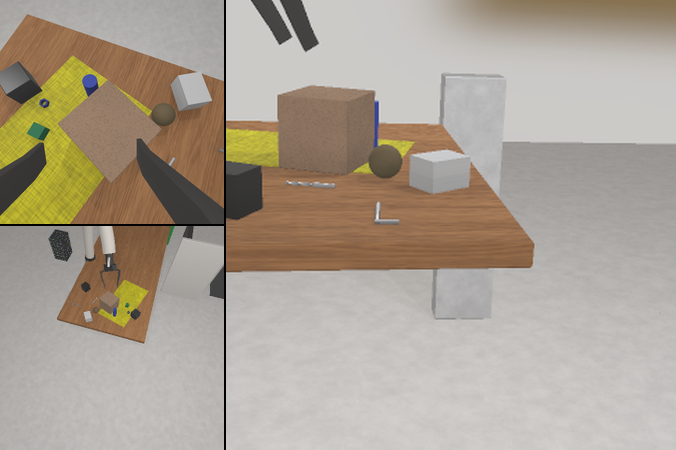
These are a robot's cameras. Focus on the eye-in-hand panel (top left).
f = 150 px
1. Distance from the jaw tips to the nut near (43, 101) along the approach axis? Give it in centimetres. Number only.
18.5
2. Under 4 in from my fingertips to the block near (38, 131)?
No
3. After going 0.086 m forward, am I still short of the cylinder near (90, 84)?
Yes
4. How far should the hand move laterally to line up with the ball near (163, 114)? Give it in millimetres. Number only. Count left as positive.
-111
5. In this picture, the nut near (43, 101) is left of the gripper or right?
left
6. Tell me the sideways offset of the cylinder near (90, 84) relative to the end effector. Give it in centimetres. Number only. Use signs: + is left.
+1.3
